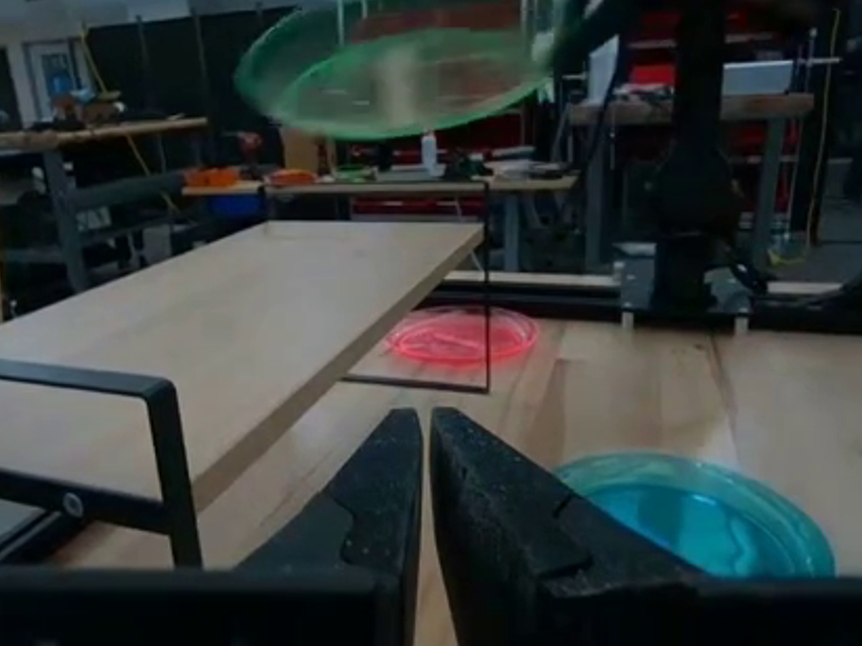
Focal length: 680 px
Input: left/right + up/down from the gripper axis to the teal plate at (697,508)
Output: Right: 17.5 centimetres, down: 17.4 centimetres
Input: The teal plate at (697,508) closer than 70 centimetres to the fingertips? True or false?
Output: True
